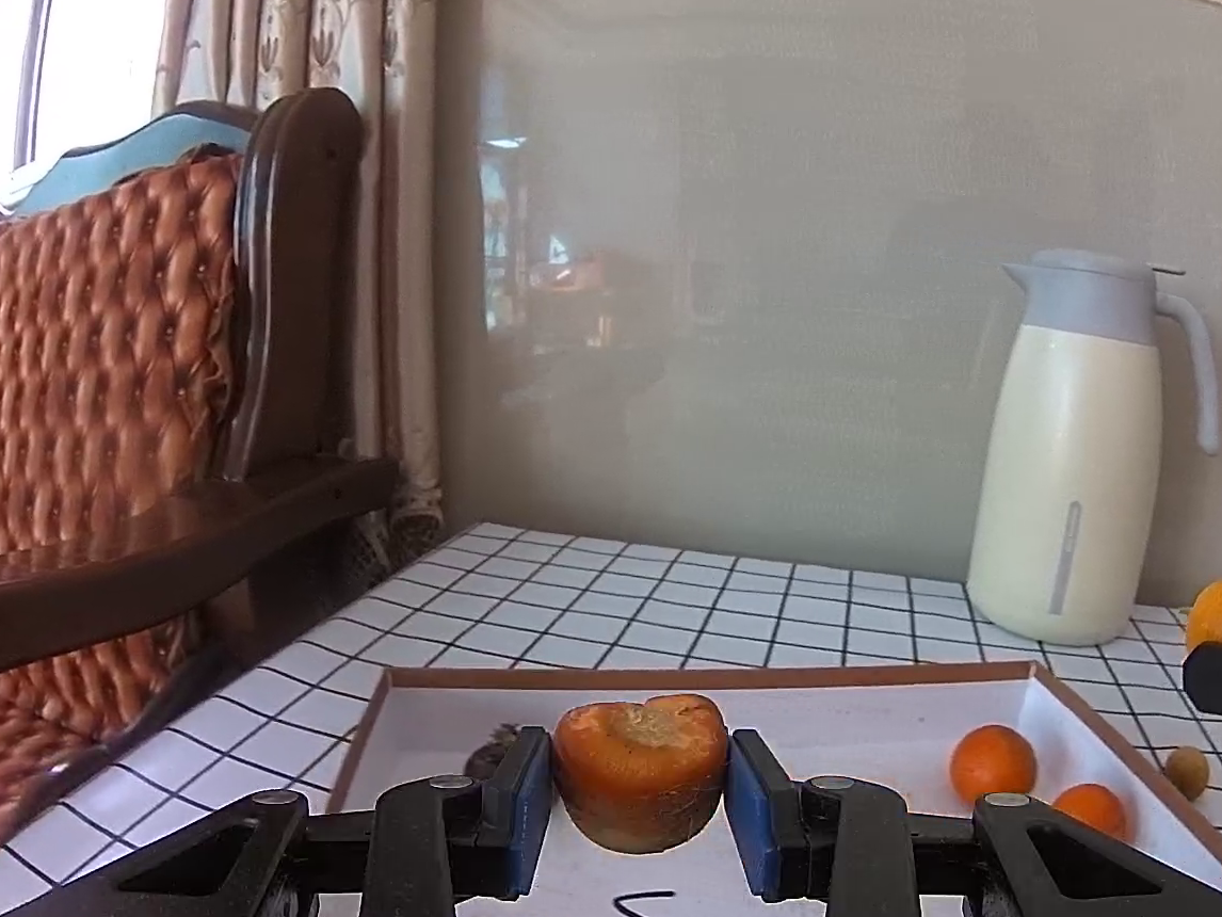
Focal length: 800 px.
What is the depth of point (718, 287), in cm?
65.5
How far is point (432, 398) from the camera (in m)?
0.72
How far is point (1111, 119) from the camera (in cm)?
50.9
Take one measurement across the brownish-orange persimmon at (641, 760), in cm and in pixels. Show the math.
Physical size ≈ 2.8 cm
Opposite edges: (635, 704), (651, 851)
Size in the image = sqrt((651 - 635)^2 + (851 - 704)^2) = 148 px
